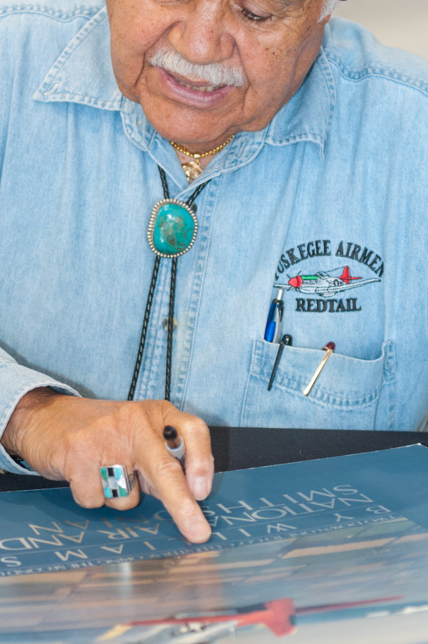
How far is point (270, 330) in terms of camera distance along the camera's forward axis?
132 cm

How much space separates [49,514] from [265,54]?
49cm

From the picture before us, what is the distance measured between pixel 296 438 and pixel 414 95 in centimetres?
45

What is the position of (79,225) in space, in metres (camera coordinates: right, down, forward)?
(-0.15, -0.10, 1.37)

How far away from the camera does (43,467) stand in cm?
101

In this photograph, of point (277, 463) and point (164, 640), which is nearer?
point (164, 640)

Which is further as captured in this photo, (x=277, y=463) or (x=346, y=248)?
(x=346, y=248)

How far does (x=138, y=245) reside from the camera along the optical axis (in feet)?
4.43

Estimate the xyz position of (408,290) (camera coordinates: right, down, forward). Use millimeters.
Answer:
(208, -34, 1359)

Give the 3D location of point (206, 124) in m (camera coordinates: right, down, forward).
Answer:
(-0.01, -0.19, 1.24)

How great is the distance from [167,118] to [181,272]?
7.1 inches

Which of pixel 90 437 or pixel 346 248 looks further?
pixel 346 248

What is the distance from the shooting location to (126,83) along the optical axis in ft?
4.13

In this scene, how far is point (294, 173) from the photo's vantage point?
136 cm

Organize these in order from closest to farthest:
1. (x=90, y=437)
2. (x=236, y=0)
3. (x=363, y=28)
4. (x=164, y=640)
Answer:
(x=164, y=640)
(x=90, y=437)
(x=236, y=0)
(x=363, y=28)

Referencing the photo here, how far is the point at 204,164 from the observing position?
137 cm

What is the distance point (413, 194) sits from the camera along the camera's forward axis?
53.5 inches

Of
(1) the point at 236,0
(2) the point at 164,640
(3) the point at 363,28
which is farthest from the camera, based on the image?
(3) the point at 363,28

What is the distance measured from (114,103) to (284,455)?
46cm

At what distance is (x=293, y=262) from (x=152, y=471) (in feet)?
1.44

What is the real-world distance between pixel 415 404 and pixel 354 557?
1.73 ft

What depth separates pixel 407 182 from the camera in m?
1.36

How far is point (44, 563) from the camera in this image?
864mm
